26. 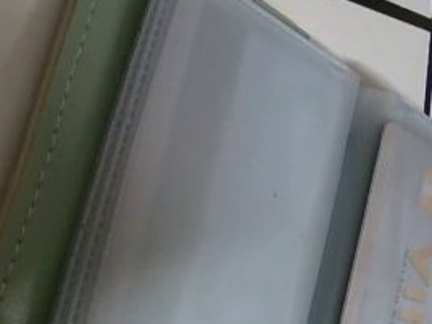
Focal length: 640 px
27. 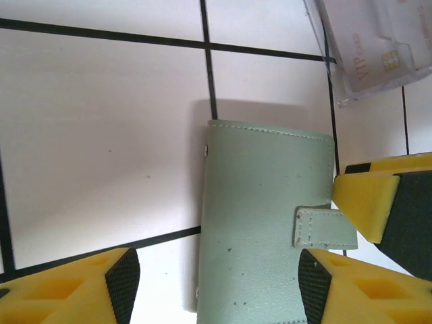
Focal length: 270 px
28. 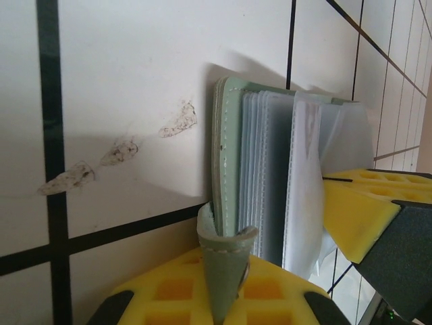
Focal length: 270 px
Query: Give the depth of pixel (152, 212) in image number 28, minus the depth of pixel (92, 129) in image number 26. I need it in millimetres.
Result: -27 mm
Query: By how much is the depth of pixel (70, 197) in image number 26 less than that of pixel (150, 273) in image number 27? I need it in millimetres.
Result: 30 mm
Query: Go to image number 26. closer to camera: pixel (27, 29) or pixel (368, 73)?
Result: pixel (27, 29)
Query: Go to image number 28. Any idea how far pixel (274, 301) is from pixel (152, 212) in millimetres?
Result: roughly 40 mm
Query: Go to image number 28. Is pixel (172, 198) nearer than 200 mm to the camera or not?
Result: yes
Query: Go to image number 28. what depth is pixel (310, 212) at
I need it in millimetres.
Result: roughly 115 mm
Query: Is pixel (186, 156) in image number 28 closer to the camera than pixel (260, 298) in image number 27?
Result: yes
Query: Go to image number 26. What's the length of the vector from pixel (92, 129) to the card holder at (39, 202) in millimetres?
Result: roughly 15 mm
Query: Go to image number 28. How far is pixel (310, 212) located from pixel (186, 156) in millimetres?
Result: roughly 63 mm
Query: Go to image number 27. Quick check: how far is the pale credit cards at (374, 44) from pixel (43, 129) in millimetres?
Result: roughly 203 mm
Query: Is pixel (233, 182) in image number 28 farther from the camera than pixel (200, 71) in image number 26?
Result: no
